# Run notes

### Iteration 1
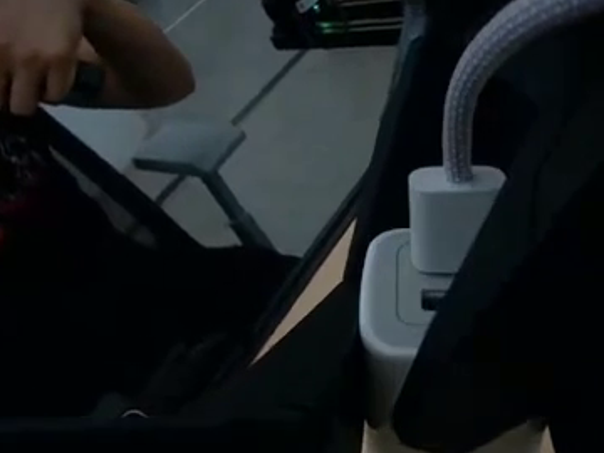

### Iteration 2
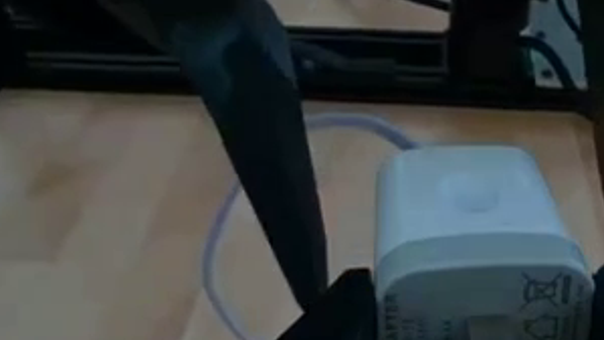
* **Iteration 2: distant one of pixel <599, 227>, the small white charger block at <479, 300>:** Pixel <599, 227>
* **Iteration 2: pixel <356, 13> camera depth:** 0.564m
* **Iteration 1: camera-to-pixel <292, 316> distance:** 0.357m
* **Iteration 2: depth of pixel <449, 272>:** 0.088m
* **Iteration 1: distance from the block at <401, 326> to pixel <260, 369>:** 0.021m
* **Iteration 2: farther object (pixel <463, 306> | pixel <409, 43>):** Pixel <409, 43>
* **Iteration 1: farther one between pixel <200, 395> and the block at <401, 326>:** Pixel <200, 395>
